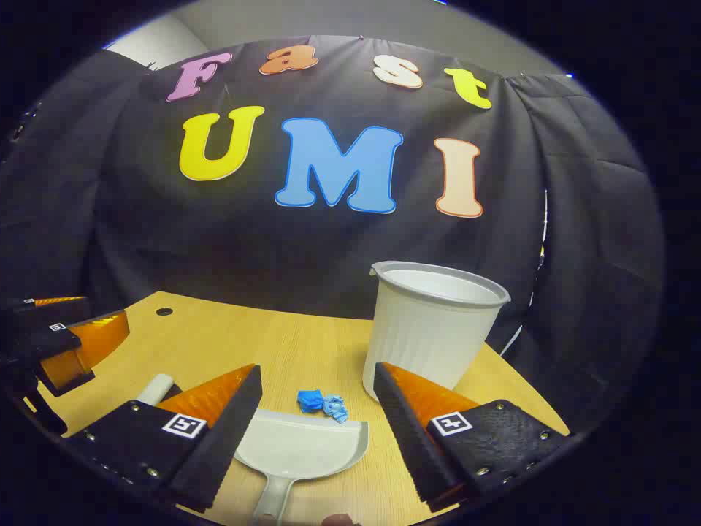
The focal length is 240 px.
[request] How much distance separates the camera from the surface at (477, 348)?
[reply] About 10 in
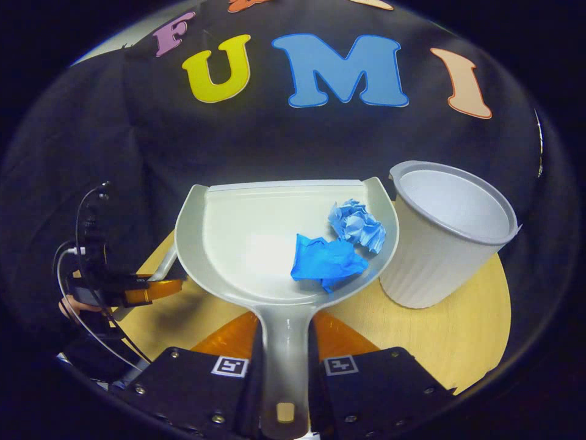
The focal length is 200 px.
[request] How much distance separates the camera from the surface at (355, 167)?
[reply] About 22 in
